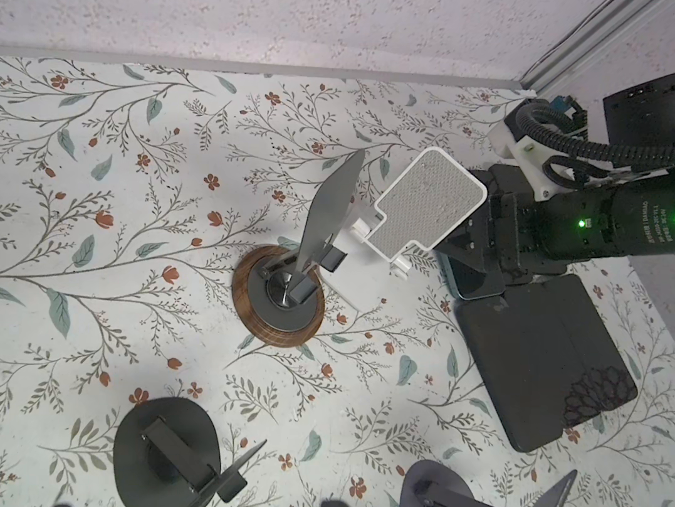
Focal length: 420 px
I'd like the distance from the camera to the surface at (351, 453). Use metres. 0.377 metres
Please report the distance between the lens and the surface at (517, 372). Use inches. 20.5 inches
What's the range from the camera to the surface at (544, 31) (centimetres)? 78.8 centimetres
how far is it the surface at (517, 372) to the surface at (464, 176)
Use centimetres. 22.8 centimetres
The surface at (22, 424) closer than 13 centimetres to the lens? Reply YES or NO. NO
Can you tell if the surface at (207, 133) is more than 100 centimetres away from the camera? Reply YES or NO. NO
